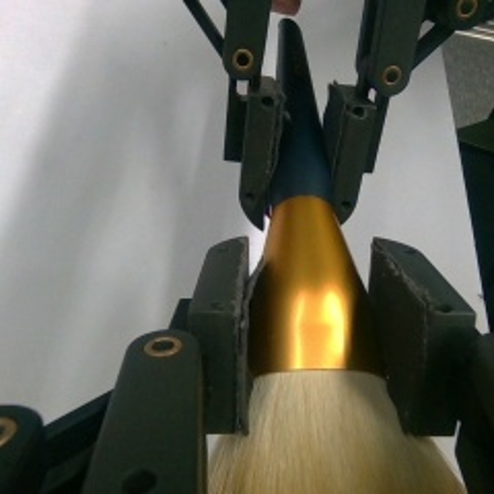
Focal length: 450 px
[INFO] the gold ferrule grasp width: 0.020 metres
[INFO] Distance (the brush located at (x=324, y=445), the gold ferrule located at (x=309, y=334)): 0.019 metres
[INFO] camera range to the gold ferrule: 0.077 metres
